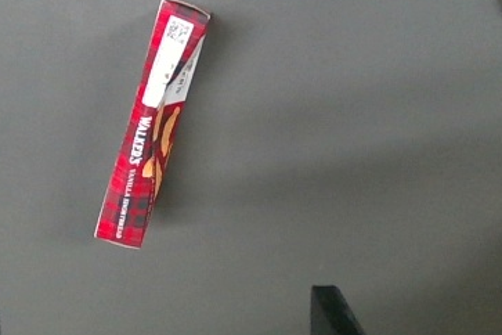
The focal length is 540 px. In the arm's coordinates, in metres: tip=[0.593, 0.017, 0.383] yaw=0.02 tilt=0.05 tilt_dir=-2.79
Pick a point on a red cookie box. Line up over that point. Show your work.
Red cookie box: pixel (155, 122)
Where the gripper would land: (195, 102)
Gap right in the image ≈ -0.029 m
Gap up in the image ≈ -0.001 m
Image right, in the arm's axes = (cos(yaw), sin(yaw)) = (cos(0.02), sin(0.02)) = (1.000, 0.020)
Image up, in the arm's axes = (-sin(yaw), cos(yaw)) = (-0.020, 1.000)
Move = gap right × image right + gap up × image up = -0.029 × (1.000, 0.020) + (-0.001) × (-0.020, 1.000) = (-0.029, -0.002) m
Goal = tip + move = (0.593, 0.017) + (-0.029, -0.002) = (0.564, 0.015) m
Distance to move = √((-0.029)² + (-0.002)²) = 0.029 m
Lined up before the move (within 0.02 m)? 0.029 ≥ 0.02, so no
